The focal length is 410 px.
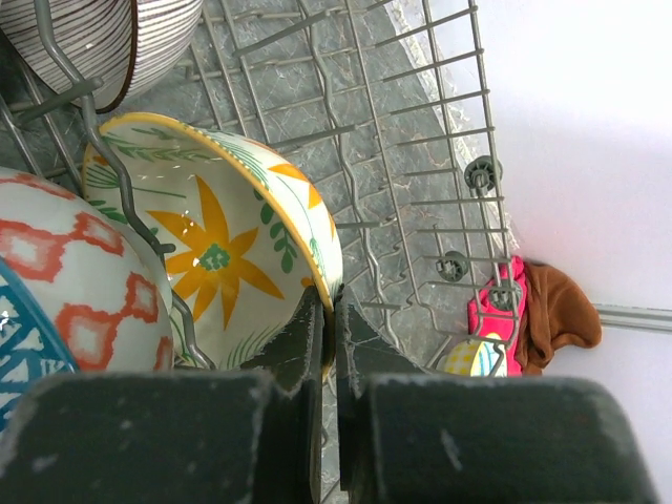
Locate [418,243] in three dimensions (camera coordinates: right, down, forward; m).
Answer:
(0.088, -0.011, 0.438)

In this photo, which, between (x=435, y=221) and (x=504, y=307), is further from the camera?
(x=435, y=221)

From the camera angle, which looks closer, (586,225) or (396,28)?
(396,28)

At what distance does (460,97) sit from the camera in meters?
0.33

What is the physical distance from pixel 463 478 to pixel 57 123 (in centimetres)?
21.7

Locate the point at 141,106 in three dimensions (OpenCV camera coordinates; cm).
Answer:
(-10.1, -7.6, 21.1)

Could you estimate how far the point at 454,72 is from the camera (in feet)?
1.38

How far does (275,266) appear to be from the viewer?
0.18 metres

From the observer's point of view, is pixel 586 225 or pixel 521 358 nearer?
pixel 586 225

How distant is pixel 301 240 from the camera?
4.51 inches

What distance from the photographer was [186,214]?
183 mm

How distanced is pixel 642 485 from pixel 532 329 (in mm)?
664

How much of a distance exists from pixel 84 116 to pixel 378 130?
25.5cm

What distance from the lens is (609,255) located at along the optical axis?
23.41 inches

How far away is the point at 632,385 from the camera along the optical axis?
66.1 cm

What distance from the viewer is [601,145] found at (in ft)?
1.43

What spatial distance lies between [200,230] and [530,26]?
346 millimetres
